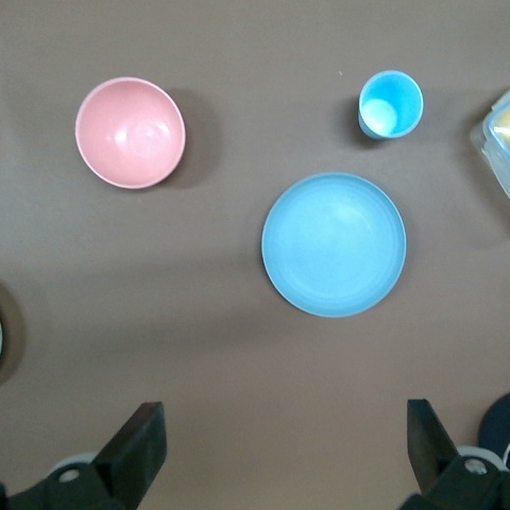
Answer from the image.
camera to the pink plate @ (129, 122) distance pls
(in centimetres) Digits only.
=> 54.8
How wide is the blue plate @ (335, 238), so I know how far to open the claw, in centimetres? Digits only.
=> 20.1
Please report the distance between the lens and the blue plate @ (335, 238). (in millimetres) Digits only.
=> 588
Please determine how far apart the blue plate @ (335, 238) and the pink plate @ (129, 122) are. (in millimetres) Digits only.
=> 320
